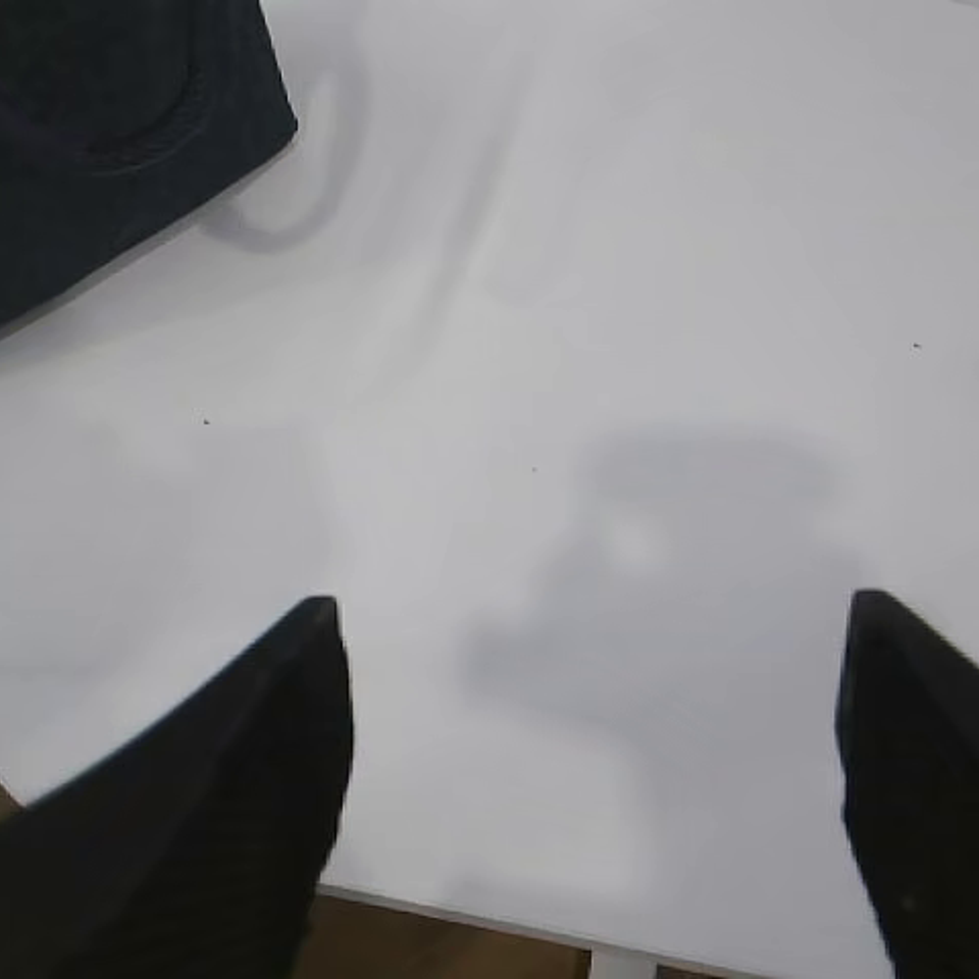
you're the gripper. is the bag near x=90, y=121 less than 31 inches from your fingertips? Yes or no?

yes

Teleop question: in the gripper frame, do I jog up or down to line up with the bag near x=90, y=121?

up

